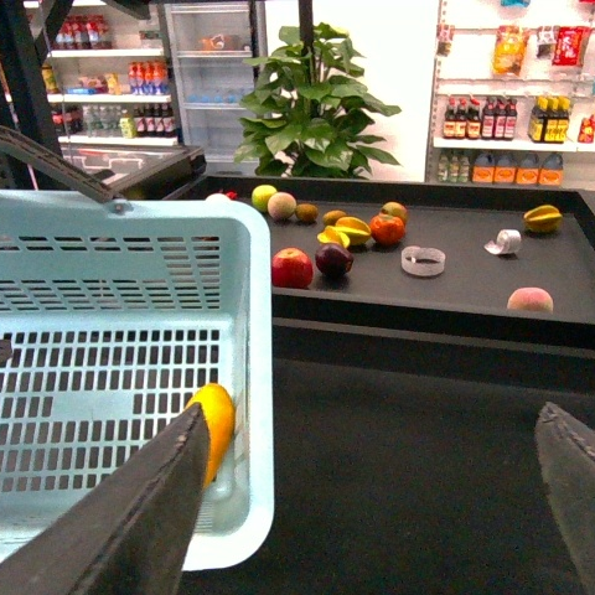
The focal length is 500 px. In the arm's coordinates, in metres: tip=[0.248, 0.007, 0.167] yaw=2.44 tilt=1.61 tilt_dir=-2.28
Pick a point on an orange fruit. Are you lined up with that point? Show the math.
Orange fruit: at (215, 399)
Spot straight below the gripper: below the picture
Error right in the picture ≈ -0.129 m
Error up in the picture ≈ 0.336 m
Picture right, in the arm's axes = (cos(yaw), sin(yaw)) = (cos(2.44), sin(2.44)) = (-0.764, 0.645)
Picture up, in the arm's axes = (-sin(yaw), cos(yaw)) = (-0.645, -0.764)
Move = error right * picture right + error up * picture up = -0.129 * (-0.764, 0.645) + 0.336 * (-0.645, -0.764) = (-0.118, -0.340) m
Target = tip + move = (0.248, 0.007) + (-0.118, -0.340) = (0.130, -0.333) m
Distance to move = sqrt((-0.118)^2 + (-0.340)^2) = 0.360 m
Lined up (within 0.02 m)? 0.360 >= 0.02, so no
